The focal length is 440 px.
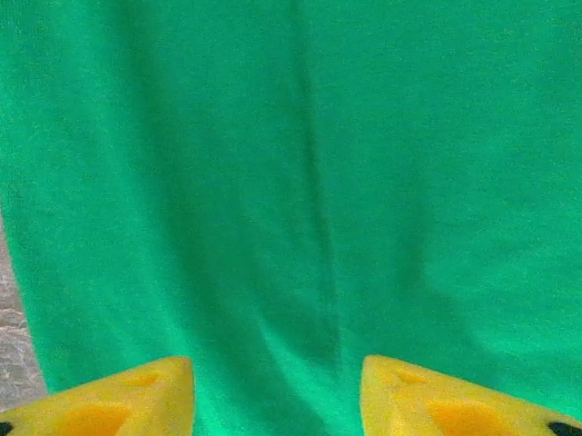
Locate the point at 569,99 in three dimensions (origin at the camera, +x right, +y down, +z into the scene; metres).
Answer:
(0.060, -0.025, 0.094)

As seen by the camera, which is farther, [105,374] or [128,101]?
[105,374]

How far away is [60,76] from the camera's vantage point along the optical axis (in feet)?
0.37

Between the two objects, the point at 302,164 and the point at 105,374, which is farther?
the point at 105,374

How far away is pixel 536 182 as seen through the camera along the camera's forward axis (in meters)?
0.10

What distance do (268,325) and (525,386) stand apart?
0.07 metres

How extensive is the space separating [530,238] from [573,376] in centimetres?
3.8

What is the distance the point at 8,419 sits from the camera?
0.06 meters

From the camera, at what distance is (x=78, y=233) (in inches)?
5.06

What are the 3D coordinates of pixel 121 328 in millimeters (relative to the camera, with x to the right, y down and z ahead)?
(-53, 34, 134)

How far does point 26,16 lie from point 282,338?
0.367ft

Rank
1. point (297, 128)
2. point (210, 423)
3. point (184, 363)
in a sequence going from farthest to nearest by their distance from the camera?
point (210, 423) → point (297, 128) → point (184, 363)

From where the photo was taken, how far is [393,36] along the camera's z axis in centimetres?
9.6

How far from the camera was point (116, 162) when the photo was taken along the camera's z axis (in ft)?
0.39

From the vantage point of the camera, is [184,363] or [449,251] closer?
[184,363]

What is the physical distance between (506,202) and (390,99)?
0.119 feet

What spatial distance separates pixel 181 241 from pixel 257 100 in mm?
45

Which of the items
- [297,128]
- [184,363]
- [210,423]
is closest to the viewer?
[184,363]

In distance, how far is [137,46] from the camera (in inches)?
4.22

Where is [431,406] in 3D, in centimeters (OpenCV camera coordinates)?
(2.2, 3.0, 7.0)

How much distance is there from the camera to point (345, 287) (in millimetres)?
115

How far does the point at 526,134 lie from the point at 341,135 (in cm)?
4.1

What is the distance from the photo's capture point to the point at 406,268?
0.11 metres
